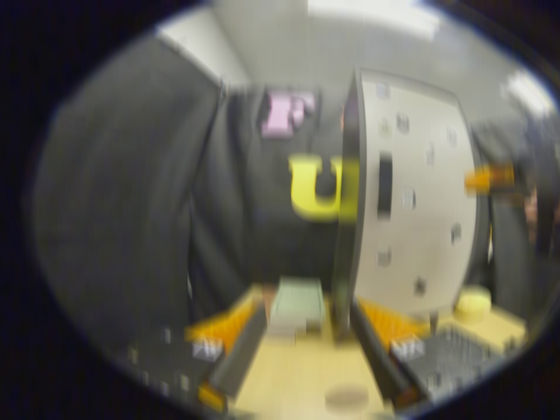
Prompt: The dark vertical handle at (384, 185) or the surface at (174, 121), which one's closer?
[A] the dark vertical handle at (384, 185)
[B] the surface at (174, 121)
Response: A

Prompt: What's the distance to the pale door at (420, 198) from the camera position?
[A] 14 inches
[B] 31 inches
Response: A

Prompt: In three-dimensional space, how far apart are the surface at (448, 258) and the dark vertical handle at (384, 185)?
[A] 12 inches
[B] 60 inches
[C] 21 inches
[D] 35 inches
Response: A

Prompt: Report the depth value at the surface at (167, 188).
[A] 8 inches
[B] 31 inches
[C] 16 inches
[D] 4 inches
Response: B

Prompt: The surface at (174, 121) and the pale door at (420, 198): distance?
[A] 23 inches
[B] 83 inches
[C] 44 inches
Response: C

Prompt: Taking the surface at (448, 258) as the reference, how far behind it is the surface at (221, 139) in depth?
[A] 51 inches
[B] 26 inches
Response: B

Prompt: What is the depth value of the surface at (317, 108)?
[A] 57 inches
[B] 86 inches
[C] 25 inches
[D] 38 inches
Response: D

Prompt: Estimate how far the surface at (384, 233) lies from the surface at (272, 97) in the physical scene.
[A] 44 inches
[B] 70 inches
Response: A

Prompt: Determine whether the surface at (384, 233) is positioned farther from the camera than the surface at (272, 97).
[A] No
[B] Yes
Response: A

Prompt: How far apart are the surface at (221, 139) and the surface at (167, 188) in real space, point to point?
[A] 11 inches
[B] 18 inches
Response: B

